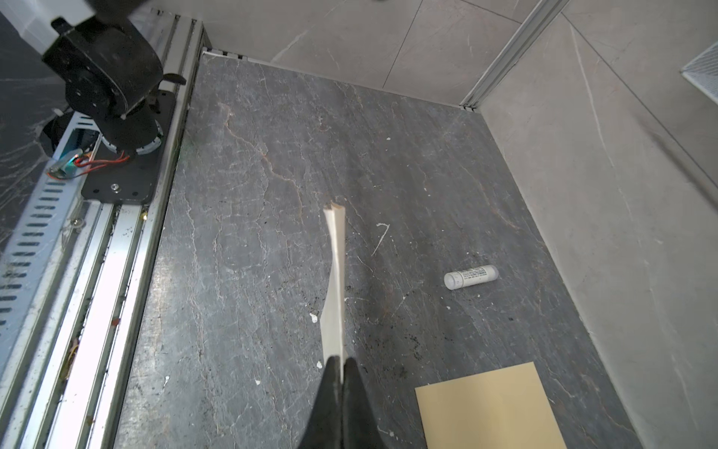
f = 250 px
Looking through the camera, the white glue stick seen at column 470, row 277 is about 405 mm away.
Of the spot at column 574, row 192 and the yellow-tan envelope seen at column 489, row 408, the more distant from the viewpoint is the spot at column 574, row 192.
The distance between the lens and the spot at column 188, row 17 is 517 mm.
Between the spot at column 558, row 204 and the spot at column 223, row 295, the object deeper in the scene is the spot at column 558, row 204.
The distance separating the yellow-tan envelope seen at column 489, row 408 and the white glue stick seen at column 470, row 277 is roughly 168 mm.
